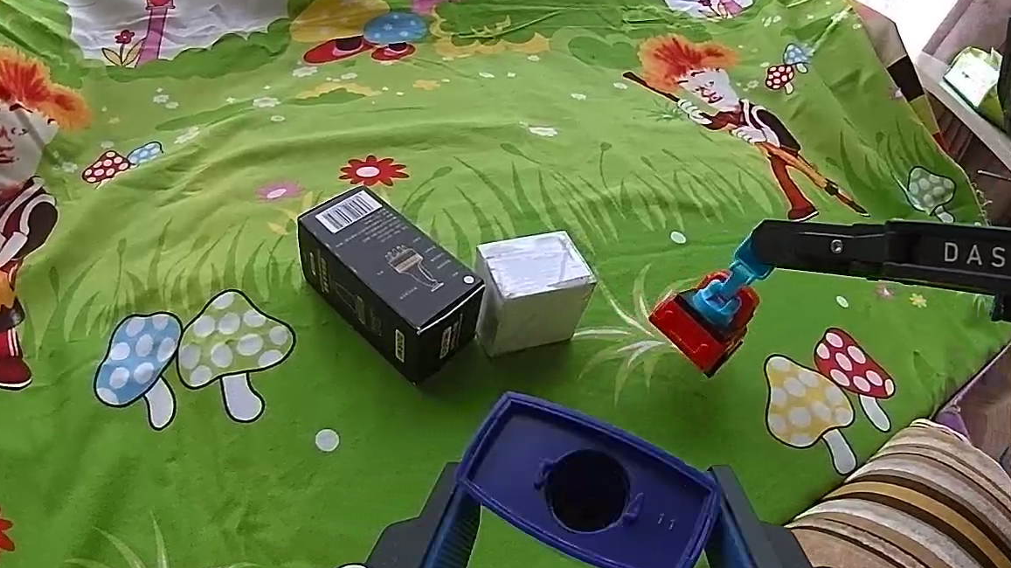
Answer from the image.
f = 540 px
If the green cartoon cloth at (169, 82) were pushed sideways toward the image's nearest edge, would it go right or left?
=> Left.
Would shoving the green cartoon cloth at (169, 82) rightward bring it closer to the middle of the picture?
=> Yes.
